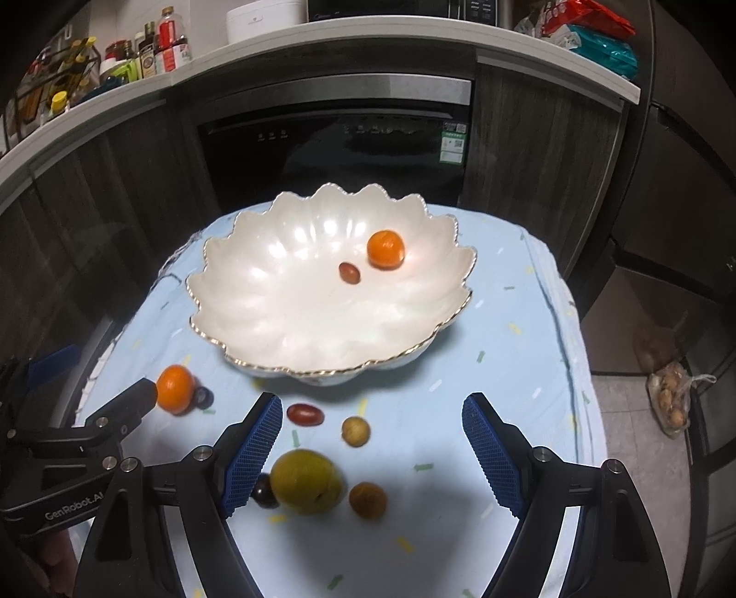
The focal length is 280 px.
Prompt: In a nearest-first ordering of the orange located at column 384, row 248 and the tan round fruit located at column 356, row 430 by distance from the camera, would placing the tan round fruit located at column 356, row 430 first be correct or wrong?
Response: correct

Prompt: With focus locked on the orange located at column 384, row 248, does the big yellow-green round fruit located at column 305, row 480 sit behind the focus or in front of the focus?
Response: in front of the focus

Prompt: If a loop walks image rows from top to bottom, which of the tan round fruit located at column 356, row 430 or the orange located at column 384, row 248 does it hit last?
Response: the tan round fruit

